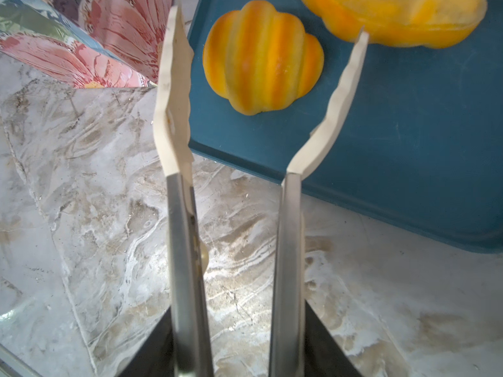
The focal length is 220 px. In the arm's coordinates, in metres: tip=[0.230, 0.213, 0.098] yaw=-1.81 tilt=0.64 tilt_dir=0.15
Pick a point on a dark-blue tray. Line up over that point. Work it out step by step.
Dark-blue tray: pixel (419, 142)
Going straight down, the gripper lands at: (265, 261)
Error right in the picture ≈ 0.111 m
Error up in the picture ≈ 0.083 m
Picture right, in the arm's axes = (cos(yaw), sin(yaw)) = (cos(-1.81), sin(-1.81)) = (-0.237, -0.972)
Picture up, in the arm's axes = (-sin(yaw), cos(yaw)) = (0.972, -0.237)
Move = error right * picture right + error up * picture up = 0.111 * (-0.237, -0.972) + 0.083 * (0.972, -0.237) = (0.054, -0.128) m
Goal = tip + move = (0.230, 0.213) + (0.054, -0.128) = (0.284, 0.085) m
Distance to move = sqrt(0.054^2 + (-0.128)^2) = 0.139 m
Already lined up (within 0.02 m)? 0.139 >= 0.02, so no
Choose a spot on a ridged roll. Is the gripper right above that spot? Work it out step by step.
Ridged roll: pixel (263, 58)
Going straight down, the gripper lands at: (265, 261)
Error right in the picture ≈ 0.008 m
Error up in the picture ≈ 0.129 m
Picture right, in the arm's axes = (cos(yaw), sin(yaw)) = (cos(-1.81), sin(-1.81)) = (-0.237, -0.972)
Picture up, in the arm's axes = (-sin(yaw), cos(yaw)) = (0.972, -0.237)
Move = error right * picture right + error up * picture up = 0.008 * (-0.237, -0.972) + 0.129 * (0.972, -0.237) = (0.123, -0.038) m
Goal = tip + move = (0.230, 0.213) + (0.123, -0.038) = (0.353, 0.175) m
Distance to move = sqrt(0.123^2 + (-0.038)^2) = 0.129 m
Lined up (within 0.02 m)? 0.129 >= 0.02, so no
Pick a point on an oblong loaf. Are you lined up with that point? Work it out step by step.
Oblong loaf: pixel (396, 15)
Going straight down, the gripper lands at: (265, 261)
Error right in the picture ≈ 0.087 m
Error up in the picture ≈ 0.147 m
Picture right, in the arm's axes = (cos(yaw), sin(yaw)) = (cos(-1.81), sin(-1.81)) = (-0.237, -0.972)
Picture up, in the arm's axes = (-sin(yaw), cos(yaw)) = (0.972, -0.237)
Move = error right * picture right + error up * picture up = 0.087 * (-0.237, -0.972) + 0.147 * (0.972, -0.237) = (0.122, -0.119) m
Goal = tip + move = (0.230, 0.213) + (0.122, -0.119) = (0.352, 0.094) m
Distance to move = sqrt(0.122^2 + (-0.119)^2) = 0.170 m
Lined up (within 0.02 m)? 0.170 >= 0.02, so no
